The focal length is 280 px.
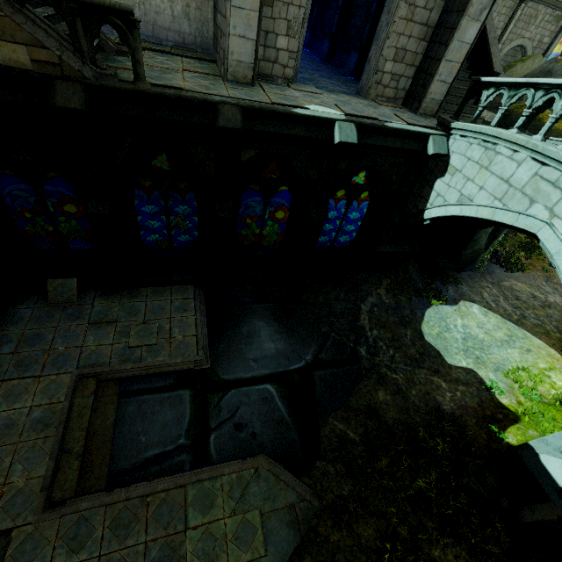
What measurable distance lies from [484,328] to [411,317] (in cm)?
322

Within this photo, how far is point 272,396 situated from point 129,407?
156 inches

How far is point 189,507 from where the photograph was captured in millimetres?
6125

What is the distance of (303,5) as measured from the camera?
787 cm

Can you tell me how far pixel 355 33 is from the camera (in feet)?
43.8

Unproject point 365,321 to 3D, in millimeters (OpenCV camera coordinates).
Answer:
(3247, 1564, 10766)

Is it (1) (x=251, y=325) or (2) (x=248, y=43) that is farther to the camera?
(1) (x=251, y=325)

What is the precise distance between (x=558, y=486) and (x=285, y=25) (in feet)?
43.7

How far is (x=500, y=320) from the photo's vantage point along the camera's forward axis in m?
12.1

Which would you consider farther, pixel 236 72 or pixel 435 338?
pixel 435 338

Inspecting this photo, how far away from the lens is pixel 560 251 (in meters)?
6.27

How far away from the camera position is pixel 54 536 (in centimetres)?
550

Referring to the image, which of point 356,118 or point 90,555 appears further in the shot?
point 356,118

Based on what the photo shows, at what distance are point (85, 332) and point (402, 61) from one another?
1349 cm

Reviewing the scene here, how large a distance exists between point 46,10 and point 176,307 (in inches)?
313

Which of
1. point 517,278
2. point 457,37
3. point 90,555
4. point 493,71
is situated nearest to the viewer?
point 90,555

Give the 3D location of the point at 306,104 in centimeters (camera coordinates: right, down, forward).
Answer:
(68, -479, 764)

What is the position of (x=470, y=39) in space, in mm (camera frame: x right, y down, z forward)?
(5756, -7358, 8547)

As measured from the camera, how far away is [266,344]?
9.77 m

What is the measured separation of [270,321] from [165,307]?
3.71 m

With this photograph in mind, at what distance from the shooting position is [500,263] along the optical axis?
15.3 metres

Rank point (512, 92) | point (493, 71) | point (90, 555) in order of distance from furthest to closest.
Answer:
point (493, 71), point (512, 92), point (90, 555)

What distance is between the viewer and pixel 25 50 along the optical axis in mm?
5273
